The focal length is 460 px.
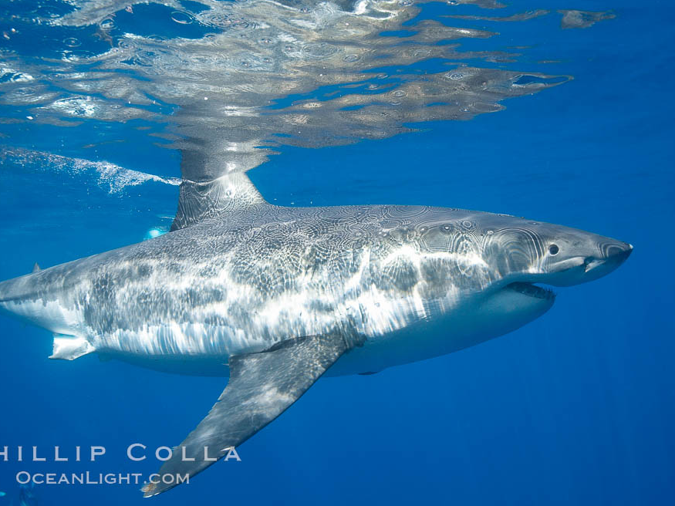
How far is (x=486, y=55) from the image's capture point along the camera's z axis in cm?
1018

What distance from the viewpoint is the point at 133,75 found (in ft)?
32.5

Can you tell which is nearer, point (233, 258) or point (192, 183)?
point (233, 258)

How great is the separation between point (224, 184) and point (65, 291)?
8.80 feet

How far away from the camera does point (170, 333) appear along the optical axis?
505 centimetres

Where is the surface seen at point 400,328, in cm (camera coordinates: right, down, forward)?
(57, 68, 411)

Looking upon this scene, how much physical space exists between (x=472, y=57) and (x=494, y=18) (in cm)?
151

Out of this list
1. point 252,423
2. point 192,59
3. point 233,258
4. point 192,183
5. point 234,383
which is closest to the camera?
point 252,423

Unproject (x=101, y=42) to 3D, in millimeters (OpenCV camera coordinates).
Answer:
(-4434, -3945, 8577)

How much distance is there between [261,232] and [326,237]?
914 mm

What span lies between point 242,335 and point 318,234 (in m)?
1.29

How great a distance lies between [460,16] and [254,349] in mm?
7395

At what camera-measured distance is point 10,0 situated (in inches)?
286

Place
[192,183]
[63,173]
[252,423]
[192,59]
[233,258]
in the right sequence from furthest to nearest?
[63,173]
[192,59]
[192,183]
[233,258]
[252,423]

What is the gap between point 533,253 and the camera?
3655 mm

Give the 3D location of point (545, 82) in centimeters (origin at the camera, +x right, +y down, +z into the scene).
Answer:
(548, -449, 1206)

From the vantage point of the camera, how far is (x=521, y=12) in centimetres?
862

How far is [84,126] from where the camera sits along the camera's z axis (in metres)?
12.7

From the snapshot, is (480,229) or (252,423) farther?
(480,229)

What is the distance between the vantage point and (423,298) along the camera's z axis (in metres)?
4.05

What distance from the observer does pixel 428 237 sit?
14.2 feet

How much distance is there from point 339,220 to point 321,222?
0.20 metres

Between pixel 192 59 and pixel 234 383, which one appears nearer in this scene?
pixel 234 383
